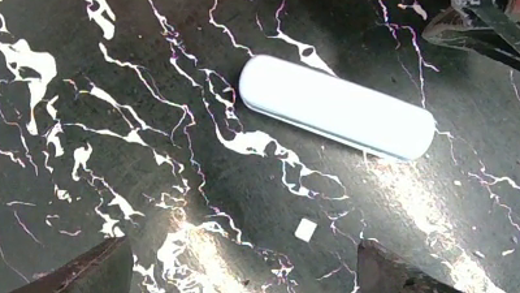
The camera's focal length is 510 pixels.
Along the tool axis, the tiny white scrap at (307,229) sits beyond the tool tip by 3.9 inches.
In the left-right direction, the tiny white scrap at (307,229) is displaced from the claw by 1.5 inches right.
